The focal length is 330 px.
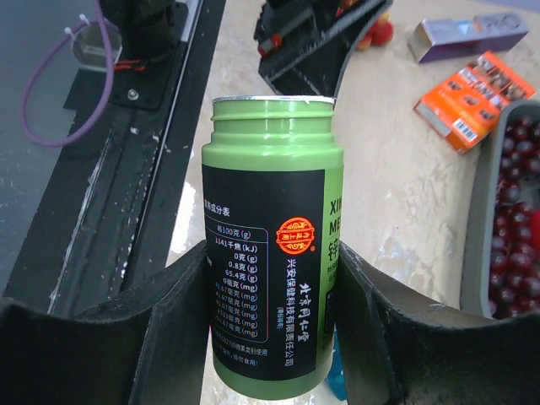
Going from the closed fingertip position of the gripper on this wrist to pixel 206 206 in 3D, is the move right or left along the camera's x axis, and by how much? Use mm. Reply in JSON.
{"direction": "left", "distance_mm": 22}

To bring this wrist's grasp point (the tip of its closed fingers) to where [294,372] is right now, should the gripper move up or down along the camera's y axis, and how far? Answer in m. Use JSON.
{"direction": "down", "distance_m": 0.038}

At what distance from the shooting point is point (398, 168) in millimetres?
453

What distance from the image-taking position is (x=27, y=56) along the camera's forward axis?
17.24 inches

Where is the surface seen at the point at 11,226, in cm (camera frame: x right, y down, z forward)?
(-28.9, 2.1, 35.7)

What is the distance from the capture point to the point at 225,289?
10.9 centimetres

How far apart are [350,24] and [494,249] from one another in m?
0.305

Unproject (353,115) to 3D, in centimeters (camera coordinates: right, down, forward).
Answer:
(11.0, -13.3, 47.7)

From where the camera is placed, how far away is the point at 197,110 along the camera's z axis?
0.449 m

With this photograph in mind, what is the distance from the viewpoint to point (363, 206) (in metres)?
0.426

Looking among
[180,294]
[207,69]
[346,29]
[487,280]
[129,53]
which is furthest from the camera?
[207,69]

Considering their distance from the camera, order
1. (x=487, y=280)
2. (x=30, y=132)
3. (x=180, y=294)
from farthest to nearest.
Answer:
(x=30, y=132), (x=487, y=280), (x=180, y=294)

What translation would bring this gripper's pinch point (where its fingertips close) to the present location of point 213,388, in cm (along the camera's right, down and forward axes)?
(-6.3, 16.5, 18.3)

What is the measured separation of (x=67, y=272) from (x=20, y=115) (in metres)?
0.211

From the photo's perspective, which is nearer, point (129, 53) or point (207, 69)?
point (129, 53)

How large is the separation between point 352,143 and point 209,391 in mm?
347

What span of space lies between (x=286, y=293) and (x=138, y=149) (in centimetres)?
36.9

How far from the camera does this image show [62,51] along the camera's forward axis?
0.448m

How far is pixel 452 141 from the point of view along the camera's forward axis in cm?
47.0

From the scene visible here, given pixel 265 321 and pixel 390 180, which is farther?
pixel 390 180

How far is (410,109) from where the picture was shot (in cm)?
49.3

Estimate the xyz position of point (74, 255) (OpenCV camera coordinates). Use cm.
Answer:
(-21.9, 5.2, 35.7)

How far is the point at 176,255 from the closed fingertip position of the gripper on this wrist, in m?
0.256

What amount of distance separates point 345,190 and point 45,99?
40.2 cm

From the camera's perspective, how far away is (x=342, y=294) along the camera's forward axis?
0.395ft

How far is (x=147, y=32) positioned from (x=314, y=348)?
43.3cm
